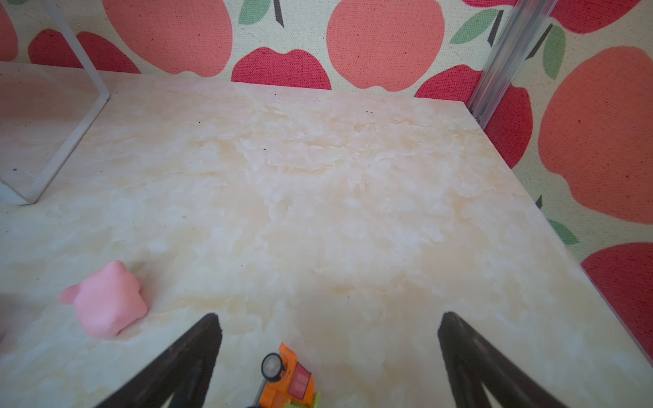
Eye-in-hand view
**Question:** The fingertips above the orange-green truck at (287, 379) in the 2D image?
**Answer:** yes

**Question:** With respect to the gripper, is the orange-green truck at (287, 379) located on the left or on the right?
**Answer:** left

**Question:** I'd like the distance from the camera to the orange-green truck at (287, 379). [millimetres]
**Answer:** 114

